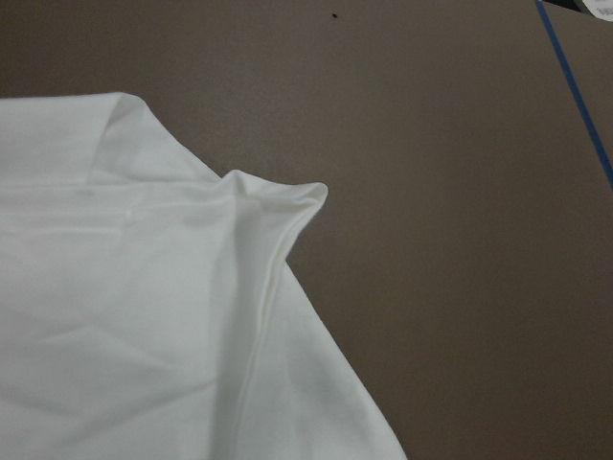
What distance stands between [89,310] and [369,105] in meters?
0.189

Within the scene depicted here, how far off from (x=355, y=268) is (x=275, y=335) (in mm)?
54

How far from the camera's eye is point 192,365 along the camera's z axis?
0.174 m

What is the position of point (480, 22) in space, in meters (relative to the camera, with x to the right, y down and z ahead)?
(0.137, -0.164, 0.351)

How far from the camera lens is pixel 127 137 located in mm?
203

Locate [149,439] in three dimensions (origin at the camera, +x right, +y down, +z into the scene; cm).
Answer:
(-5.7, 7.6, 15.9)

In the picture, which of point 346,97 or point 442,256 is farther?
point 346,97

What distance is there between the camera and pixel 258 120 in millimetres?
234

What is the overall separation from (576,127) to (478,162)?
119mm

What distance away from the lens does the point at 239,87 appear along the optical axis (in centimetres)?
23.8

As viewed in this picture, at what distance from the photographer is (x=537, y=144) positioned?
0.316m

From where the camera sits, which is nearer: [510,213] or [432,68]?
[510,213]

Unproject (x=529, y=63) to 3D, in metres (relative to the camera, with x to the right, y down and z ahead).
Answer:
(0.177, -0.132, 0.354)

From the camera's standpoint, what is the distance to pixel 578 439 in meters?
0.229

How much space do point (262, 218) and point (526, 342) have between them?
0.520ft

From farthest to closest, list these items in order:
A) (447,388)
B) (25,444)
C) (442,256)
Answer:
(442,256)
(447,388)
(25,444)

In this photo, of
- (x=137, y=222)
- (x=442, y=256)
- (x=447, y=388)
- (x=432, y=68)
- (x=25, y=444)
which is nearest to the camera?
(x=25, y=444)

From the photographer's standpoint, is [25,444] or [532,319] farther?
[532,319]

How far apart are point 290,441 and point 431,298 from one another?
10.2cm

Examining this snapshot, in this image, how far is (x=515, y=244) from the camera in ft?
0.881

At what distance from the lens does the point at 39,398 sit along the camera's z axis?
0.499 feet

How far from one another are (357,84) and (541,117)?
0.156m

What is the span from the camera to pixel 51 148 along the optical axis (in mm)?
188
